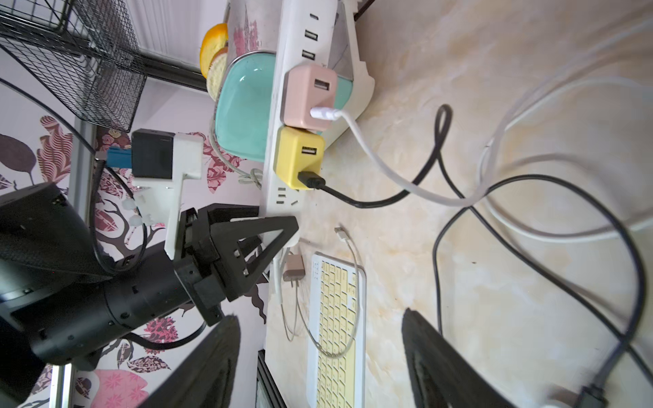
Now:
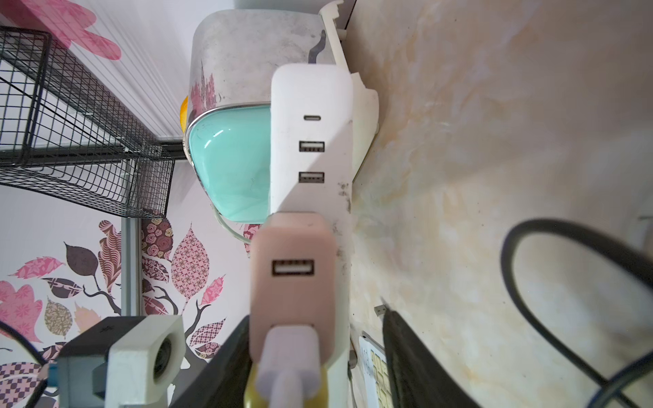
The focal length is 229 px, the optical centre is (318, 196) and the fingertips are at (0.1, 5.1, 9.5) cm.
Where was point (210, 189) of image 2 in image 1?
[226, 115]
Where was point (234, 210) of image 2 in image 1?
[229, 140]
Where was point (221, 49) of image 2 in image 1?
[272, 3]
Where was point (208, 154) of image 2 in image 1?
[240, 87]
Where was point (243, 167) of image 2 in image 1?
[257, 105]
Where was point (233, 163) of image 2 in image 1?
[253, 99]
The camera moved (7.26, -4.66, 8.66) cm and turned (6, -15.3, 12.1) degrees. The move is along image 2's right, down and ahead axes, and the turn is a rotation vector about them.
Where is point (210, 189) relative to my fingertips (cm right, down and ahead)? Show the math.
Same point in image 1: (226, 115)
Lens distortion: small
Without the rotation = (226, 115) rotated by (-6, 15.3, -12.1) degrees = (282, 159)
Shift in x = 282 − 210 = 72 px
Pixels from centre = 282 − 318 = -36 px
Depth = (focal length × move right − pixels from centre × move ahead) ÷ shift = (229 × 7.26 − (-36) × 8.66) ÷ 72 = (1662.54 − (-311.76)) ÷ 72 = 1974.3 ÷ 72 = 27.4 cm
Right of the camera = (x − centre x) × depth ÷ focal length = (210 − 318) × 27.4 ÷ 229 = -12.9 cm
Down from the camera = (y − centre y) × depth ÷ focal length = (189 − 196) × 27.4 ÷ 229 = -0.8 cm
From the fingertips = (right, down, depth) − fingertips = (-12.9, -0.8, 27.4) − (0.1, 5.1, 9.5) = (-13.0, -5.9, 17.9) cm
Would closing now pinch that exact spot? no
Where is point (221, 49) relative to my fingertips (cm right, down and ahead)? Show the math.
Same point in image 1: (272, 3)
Lens distortion: small
Without the rotation = (272, 3) rotated by (-6, 15.3, -12.1) degrees = (302, 53)
Shift in x = 302 − 221 = 81 px
Pixels from centre = 302 − 318 = -16 px
Depth = (focal length × move right − pixels from centre × move ahead) ÷ shift = (229 × 7.26 − (-16) × 8.66) ÷ 81 = (1662.54 − (-138.56)) ÷ 81 = 1801.1 ÷ 81 = 22.2 cm
Right of the camera ≈ -9.4 cm
Down from the camera ≈ -13.3 cm
From the fingertips = (right, down, depth) − fingertips = (-9.4, -13.3, 22.2) − (0.1, 5.1, 9.5) = (-9.5, -18.4, 12.7) cm
Would closing now pinch that exact spot? no
